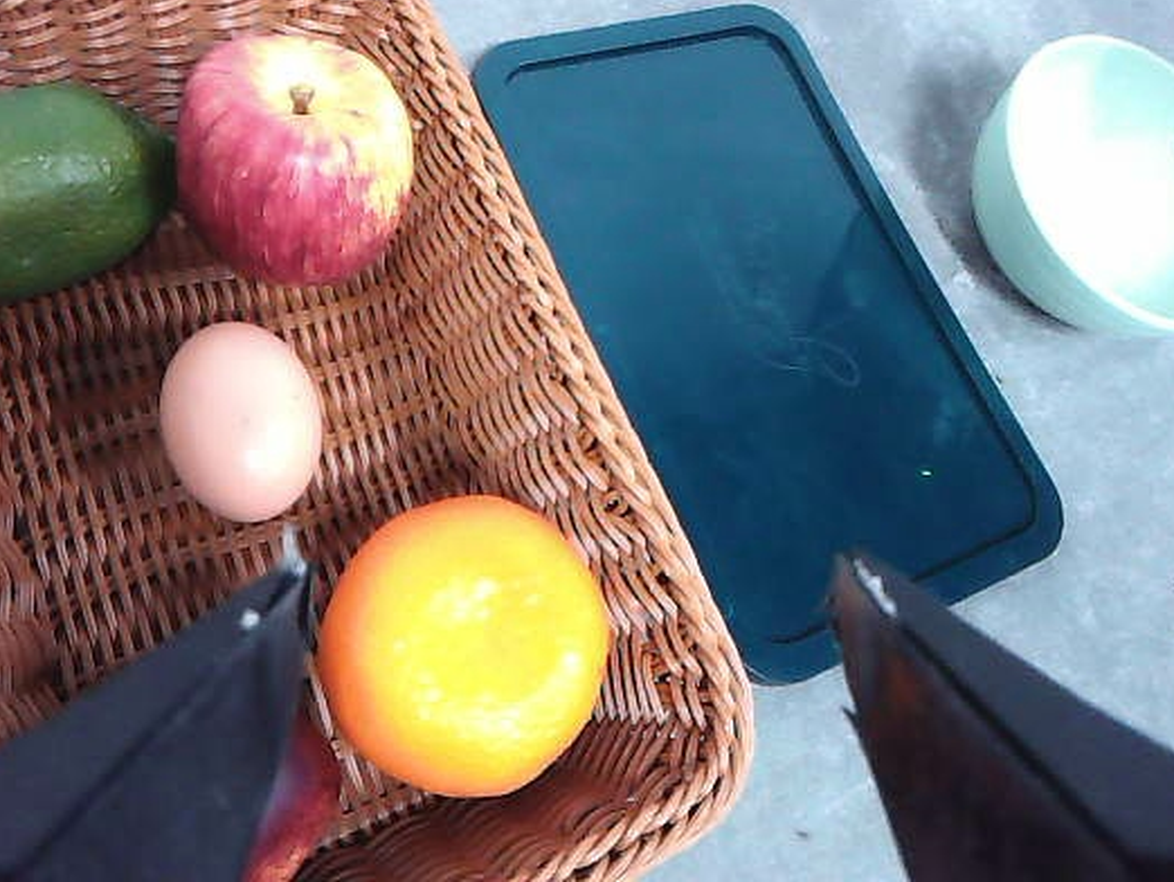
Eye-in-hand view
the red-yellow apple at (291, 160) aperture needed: 68 mm
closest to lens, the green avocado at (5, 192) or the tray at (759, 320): the green avocado
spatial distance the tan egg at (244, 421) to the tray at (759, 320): 211 mm
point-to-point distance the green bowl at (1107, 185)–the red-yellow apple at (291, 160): 400 mm
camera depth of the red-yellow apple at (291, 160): 289 mm
